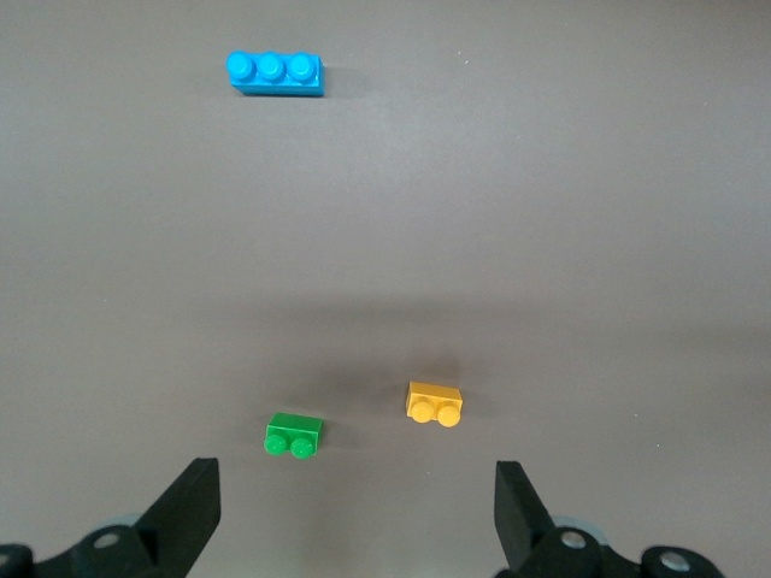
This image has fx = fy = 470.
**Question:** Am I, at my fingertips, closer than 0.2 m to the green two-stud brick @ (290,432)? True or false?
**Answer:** false

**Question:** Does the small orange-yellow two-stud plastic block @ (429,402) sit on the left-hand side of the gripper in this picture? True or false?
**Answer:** false

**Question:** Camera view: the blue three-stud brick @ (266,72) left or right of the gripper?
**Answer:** left

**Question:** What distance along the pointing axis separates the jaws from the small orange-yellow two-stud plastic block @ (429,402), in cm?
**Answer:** The small orange-yellow two-stud plastic block @ (429,402) is 38.2 cm ahead.

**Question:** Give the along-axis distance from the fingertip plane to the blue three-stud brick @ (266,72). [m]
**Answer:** 0.335 m along the approach axis.

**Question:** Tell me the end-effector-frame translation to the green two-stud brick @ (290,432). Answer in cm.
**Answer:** In the end effector's own frame, reaching the green two-stud brick @ (290,432) takes a move of 10.9 cm to the left, 13.9 cm down and 38.5 cm forward.

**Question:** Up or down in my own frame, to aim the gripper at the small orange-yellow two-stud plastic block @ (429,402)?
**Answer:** For pointing at the small orange-yellow two-stud plastic block @ (429,402), the required vertical shift in gripper coordinates is down.

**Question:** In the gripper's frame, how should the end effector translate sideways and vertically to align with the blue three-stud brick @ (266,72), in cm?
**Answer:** To line the gripper up with the blue three-stud brick @ (266,72) in its own frame, it should move 11.6 cm to the left and 26.1 cm up.

